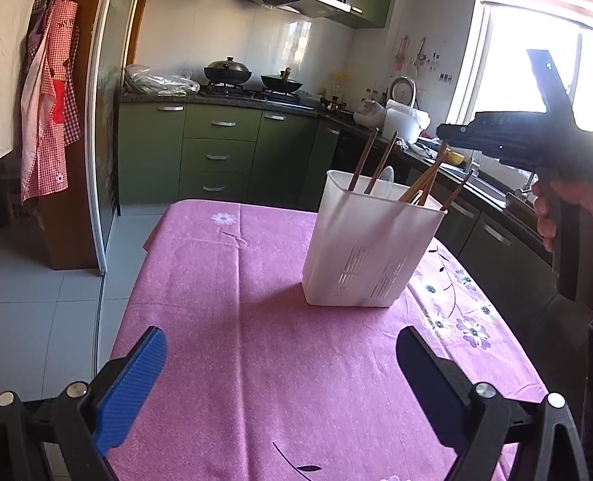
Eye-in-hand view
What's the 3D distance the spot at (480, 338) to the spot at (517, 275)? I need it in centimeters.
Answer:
around 60.2 cm
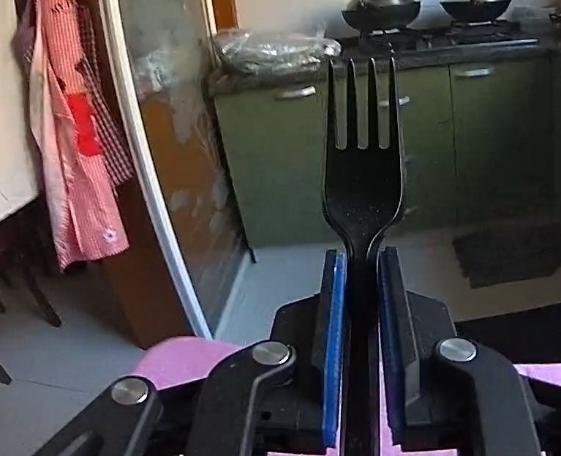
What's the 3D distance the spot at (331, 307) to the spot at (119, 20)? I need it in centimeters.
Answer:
around 112.1 cm
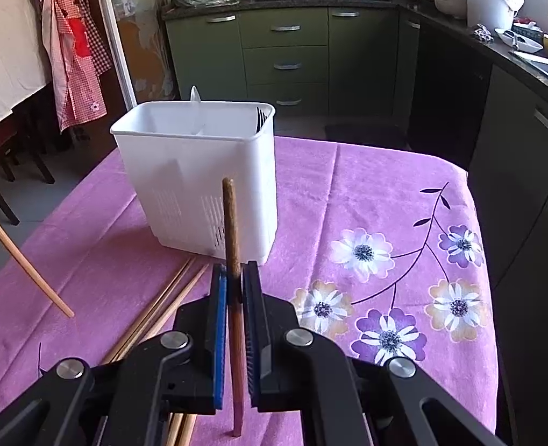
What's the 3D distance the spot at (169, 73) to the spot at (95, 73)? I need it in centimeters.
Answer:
around 64.9 cm
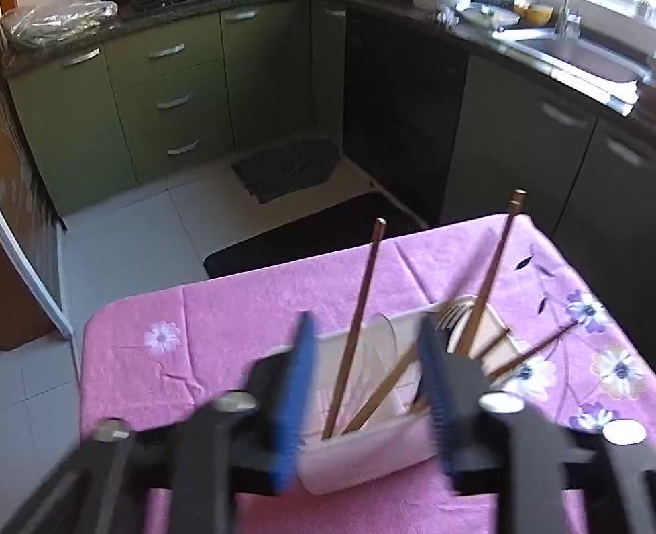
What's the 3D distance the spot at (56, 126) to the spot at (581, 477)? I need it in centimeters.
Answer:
around 175.1 cm
